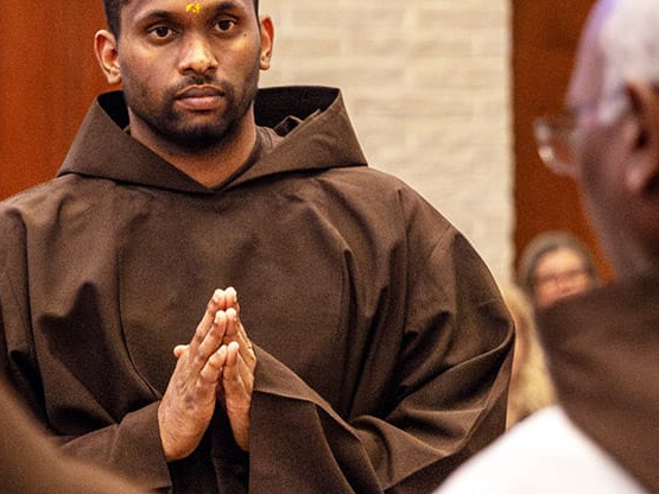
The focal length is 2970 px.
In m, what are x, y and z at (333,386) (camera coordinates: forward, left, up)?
(4.98, -0.01, -0.23)

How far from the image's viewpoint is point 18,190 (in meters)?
9.93

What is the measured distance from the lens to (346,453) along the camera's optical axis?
4.79 m

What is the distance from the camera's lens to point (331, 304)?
5.01 meters

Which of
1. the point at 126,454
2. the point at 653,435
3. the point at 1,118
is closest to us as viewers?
the point at 653,435

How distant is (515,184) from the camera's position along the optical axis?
1041cm

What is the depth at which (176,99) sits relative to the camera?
200 inches

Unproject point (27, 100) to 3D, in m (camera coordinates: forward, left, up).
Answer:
(9.92, 1.01, 0.49)

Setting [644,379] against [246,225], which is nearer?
[644,379]

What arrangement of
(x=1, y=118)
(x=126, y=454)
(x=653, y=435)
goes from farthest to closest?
(x=1, y=118) > (x=126, y=454) > (x=653, y=435)

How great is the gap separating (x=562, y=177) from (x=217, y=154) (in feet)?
17.6

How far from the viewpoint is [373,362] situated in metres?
5.04

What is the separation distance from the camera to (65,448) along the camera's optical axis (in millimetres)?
4757

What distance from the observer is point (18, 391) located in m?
4.89

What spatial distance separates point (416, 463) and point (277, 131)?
1.03 m

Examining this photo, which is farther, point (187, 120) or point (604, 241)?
point (187, 120)

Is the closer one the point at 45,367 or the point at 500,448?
the point at 500,448

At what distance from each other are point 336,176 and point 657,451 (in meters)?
3.15

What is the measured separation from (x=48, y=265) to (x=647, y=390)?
112 inches

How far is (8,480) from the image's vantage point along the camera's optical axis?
2.15 metres

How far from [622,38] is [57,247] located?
2.80 metres

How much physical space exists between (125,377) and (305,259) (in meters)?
0.43

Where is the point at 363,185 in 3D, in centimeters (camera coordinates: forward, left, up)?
(530, -6, 11)
